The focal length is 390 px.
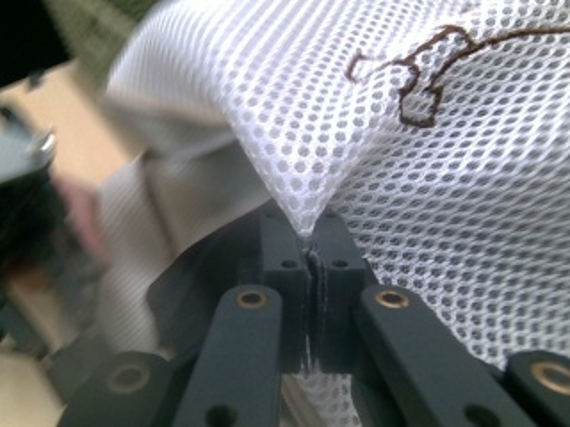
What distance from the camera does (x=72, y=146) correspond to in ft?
1.235

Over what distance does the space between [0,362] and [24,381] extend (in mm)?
24

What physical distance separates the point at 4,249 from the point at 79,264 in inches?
1.29

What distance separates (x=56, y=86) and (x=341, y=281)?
0.535 m

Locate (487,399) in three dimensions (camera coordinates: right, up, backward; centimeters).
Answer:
(2.6, -2.4, -5.0)

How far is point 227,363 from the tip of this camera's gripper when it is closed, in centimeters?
6.1

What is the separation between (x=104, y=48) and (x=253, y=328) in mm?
309

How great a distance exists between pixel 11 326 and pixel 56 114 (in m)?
0.342

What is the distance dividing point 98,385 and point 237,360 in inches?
0.76

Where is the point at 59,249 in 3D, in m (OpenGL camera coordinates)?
(-0.110, -0.018, -0.182)

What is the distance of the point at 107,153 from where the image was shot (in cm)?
35.7

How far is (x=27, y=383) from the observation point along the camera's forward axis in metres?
0.212

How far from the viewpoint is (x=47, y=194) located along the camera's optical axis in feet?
0.580

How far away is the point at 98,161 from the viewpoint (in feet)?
1.153

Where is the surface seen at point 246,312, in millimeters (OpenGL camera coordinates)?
(-7, -17, -66)

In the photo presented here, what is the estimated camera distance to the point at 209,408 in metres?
0.047

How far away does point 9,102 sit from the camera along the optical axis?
470mm

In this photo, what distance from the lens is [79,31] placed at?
0.340 meters

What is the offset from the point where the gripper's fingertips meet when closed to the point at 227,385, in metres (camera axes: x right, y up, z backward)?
(-0.010, -0.016, 0.062)

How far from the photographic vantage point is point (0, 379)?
0.215 meters
